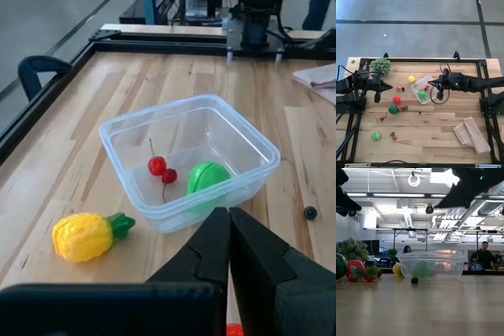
What distance is the green fruit seen at <208, 177> from the robot's fingertips? Reply in plain English.
Answer:
Distance from the fingertips to the green fruit seen at <208, 177>: 23.0 centimetres.
